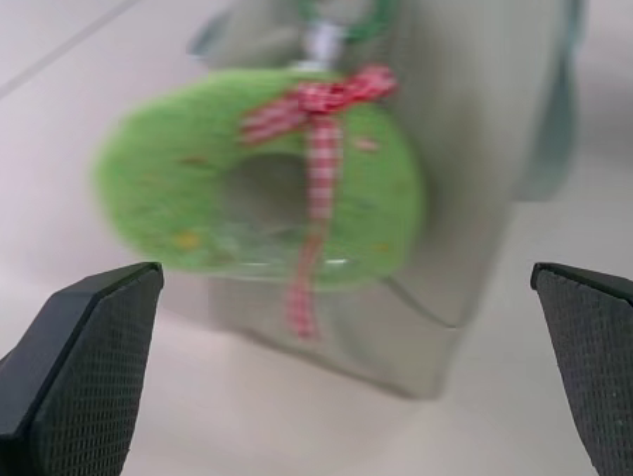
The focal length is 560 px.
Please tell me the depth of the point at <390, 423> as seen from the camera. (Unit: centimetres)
About 21.1 cm from the camera.
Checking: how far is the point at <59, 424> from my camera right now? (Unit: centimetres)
Somewhere near 6.2 cm.
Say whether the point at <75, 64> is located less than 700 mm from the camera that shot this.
Yes
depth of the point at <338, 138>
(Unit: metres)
Roughly 0.123 m from the viewpoint.
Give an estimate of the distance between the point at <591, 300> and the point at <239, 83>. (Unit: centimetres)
I'd say 8.2 cm.
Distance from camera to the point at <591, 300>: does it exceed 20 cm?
No
